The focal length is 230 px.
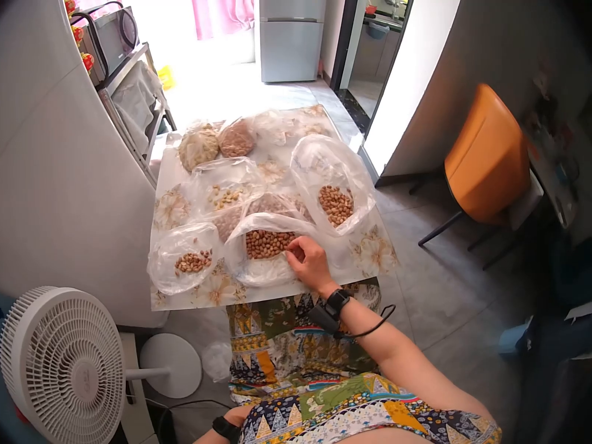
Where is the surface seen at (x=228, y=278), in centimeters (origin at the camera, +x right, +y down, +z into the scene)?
(-15.0, 12.5, 47.9)

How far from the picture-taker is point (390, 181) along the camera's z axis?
126.2 cm

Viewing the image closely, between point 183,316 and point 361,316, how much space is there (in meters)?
0.847

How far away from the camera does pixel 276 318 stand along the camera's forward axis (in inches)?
20.99

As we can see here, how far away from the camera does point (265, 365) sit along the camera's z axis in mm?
461

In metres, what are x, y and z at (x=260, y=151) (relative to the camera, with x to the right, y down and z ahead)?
(-0.104, -0.210, 0.653)

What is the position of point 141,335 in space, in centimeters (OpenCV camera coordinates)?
(-68.2, 51.3, 74.4)

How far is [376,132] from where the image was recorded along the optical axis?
3.797 ft

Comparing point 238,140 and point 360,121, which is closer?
point 238,140

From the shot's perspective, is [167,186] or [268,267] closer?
[268,267]

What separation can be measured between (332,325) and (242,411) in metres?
0.252

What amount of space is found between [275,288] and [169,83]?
229.3 cm

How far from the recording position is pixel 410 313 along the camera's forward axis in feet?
3.257

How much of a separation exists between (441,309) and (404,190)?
763mm

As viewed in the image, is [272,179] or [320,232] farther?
[272,179]

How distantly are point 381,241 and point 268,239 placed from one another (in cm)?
28.7

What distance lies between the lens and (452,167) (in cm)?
85.9

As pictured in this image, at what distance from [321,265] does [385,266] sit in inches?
7.23

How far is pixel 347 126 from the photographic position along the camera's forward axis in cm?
160.3

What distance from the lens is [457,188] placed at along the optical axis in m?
0.844

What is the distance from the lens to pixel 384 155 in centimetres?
115.8
